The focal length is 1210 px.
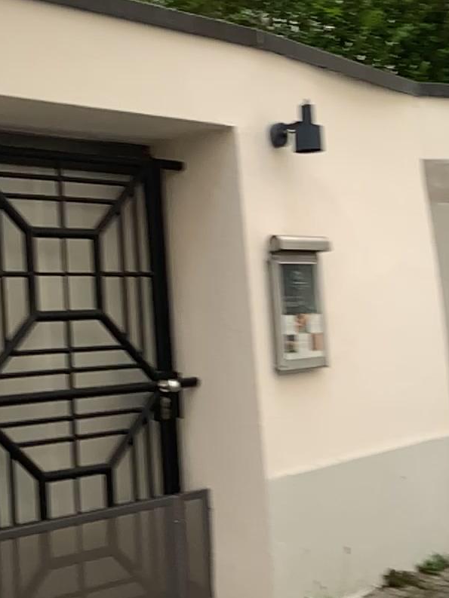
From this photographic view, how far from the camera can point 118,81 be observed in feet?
15.1

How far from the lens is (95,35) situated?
4530 millimetres

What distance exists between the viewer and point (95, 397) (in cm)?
504

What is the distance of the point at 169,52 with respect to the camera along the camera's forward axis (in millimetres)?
4842
